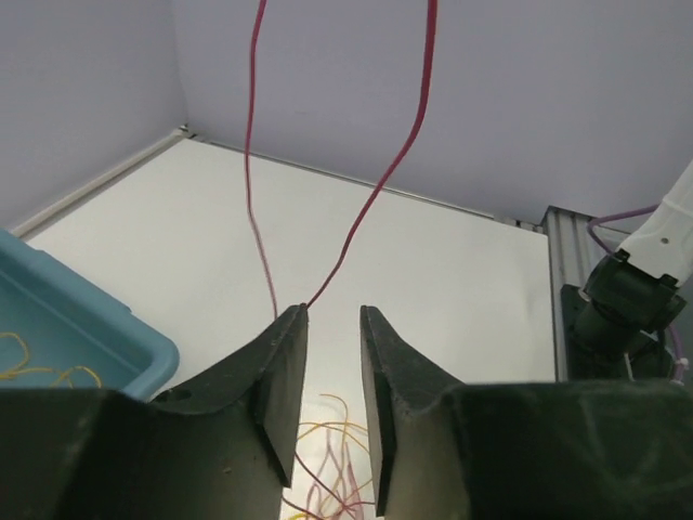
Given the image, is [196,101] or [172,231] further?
[196,101]

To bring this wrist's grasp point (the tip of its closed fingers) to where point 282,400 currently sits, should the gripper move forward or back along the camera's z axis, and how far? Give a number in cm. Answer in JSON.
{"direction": "back", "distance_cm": 4.9}

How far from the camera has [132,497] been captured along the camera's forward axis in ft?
0.131

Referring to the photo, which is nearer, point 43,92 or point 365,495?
point 365,495

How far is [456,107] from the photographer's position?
2.318 feet

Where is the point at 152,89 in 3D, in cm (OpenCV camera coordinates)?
(-35.9, -32.1, 76.3)

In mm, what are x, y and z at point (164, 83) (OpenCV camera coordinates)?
(-349, -342, 789)

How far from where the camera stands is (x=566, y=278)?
632mm

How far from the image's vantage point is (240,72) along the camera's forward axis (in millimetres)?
782

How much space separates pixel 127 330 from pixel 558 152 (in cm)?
68.5

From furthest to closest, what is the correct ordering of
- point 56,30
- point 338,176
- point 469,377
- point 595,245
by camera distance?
point 338,176 > point 595,245 > point 56,30 > point 469,377

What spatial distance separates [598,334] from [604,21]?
426 millimetres

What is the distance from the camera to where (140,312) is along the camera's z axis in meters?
0.498

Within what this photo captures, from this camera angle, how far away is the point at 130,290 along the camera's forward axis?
20.59 inches

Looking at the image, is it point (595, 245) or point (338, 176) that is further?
point (338, 176)

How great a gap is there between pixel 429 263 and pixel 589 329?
225 millimetres

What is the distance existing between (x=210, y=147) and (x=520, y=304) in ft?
2.056

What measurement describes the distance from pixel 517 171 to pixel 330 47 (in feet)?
1.265

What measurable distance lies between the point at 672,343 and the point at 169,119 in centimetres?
92.5

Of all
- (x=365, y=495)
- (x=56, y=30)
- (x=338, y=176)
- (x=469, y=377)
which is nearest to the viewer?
(x=365, y=495)

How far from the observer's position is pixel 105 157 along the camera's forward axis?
71.1 cm

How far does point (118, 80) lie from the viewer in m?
0.685

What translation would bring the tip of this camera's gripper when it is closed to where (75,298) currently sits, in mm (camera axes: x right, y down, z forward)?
(-250, 14, 242)

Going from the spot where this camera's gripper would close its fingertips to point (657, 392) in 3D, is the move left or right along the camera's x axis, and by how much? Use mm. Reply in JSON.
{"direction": "right", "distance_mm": 32}

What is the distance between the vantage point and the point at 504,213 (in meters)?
0.802

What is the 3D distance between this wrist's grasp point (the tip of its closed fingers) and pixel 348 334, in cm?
36.8

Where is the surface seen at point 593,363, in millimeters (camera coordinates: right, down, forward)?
(293, 117, 505)
